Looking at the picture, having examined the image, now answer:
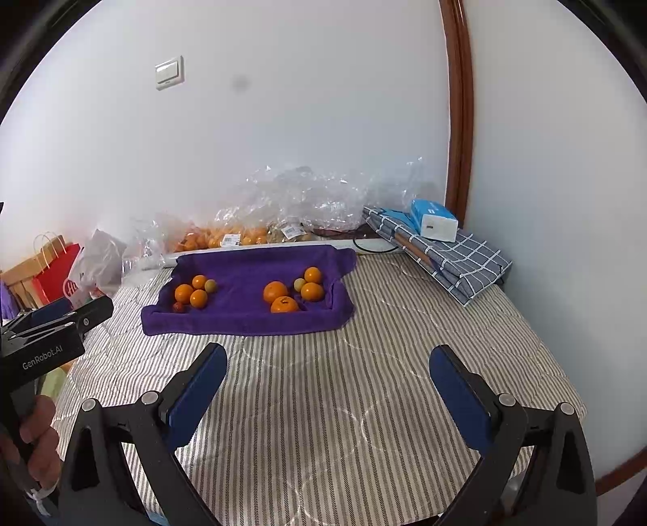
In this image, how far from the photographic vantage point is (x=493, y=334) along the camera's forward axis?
340 millimetres

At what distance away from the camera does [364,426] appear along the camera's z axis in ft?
0.81

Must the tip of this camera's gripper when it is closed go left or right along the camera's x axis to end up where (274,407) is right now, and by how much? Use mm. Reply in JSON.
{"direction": "left", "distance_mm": 66}

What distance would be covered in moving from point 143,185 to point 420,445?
87.2 centimetres

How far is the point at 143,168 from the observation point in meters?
0.53

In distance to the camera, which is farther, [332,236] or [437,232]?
[332,236]

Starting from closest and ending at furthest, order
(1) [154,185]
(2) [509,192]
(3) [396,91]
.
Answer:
(2) [509,192] → (3) [396,91] → (1) [154,185]

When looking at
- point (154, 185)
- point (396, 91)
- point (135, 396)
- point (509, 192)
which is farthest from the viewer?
point (154, 185)

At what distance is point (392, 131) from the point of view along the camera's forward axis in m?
0.58

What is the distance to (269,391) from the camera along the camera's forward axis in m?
0.29

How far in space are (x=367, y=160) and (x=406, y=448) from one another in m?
0.65

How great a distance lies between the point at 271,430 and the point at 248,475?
0.210ft

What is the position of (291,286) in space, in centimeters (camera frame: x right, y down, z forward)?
(-6.8, 2.1, 45.5)

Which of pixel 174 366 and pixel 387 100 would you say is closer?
pixel 174 366

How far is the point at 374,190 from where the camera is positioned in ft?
2.02

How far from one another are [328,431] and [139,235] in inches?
21.73

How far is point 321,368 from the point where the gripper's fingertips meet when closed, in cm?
20.9

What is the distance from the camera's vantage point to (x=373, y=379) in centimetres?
29.8

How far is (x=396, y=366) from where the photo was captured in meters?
0.32

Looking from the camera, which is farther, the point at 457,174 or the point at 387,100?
the point at 457,174

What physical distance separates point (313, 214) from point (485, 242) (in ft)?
1.42

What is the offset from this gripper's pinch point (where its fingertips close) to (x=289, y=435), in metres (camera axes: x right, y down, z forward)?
(-0.045, 0.145, 0.108)

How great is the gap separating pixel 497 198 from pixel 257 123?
2.109ft

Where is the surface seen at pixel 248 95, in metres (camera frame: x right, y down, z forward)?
(-0.203, -0.456, 0.493)

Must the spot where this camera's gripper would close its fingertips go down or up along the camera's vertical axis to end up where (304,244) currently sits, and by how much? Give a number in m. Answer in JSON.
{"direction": "up", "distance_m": 0.101}

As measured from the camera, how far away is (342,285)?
406 mm

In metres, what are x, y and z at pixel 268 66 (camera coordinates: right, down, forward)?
(-0.151, -0.527, 0.454)
